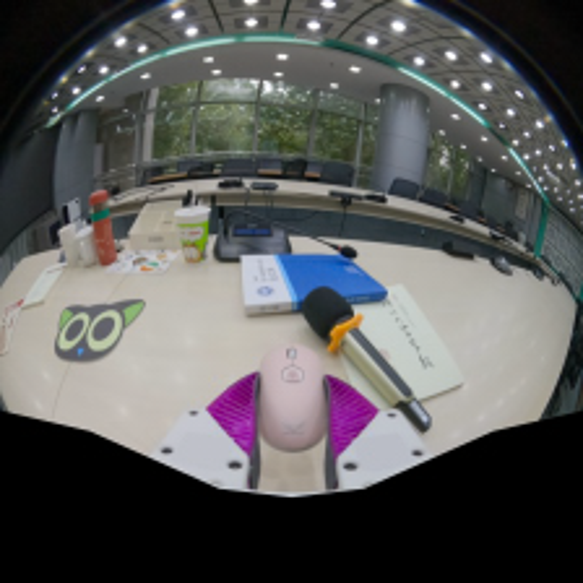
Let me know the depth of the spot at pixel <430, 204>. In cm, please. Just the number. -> 313.9
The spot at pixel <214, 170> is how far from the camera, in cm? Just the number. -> 264.7
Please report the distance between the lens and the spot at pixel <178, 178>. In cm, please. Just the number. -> 318.8
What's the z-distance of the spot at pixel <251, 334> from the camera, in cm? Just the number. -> 36.1
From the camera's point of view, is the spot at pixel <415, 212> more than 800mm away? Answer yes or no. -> yes
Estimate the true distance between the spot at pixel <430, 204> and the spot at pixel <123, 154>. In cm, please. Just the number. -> 634.9
